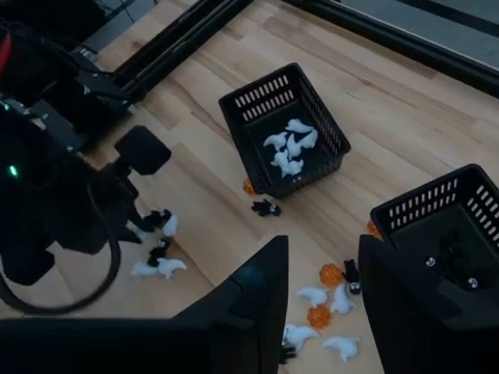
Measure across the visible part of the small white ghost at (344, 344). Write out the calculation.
Actual size ≈ 2.4 cm
Opposite edges: (334, 337), (356, 352)
Size in pixels = √((356 - 334)² + (352 - 337)²) = 27 px
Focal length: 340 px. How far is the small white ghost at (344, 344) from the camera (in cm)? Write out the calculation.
Depth = focal length × actual size / size in pixels = 340 × 2.4 / 27 = 30.2 cm
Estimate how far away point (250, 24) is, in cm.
57.8
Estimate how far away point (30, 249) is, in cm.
30.8
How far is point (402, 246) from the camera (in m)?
0.35
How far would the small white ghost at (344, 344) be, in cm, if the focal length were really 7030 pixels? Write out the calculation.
Depth = focal length × actual size / size in pixels = 7030 × 2.4 / 27 = 624.9 cm
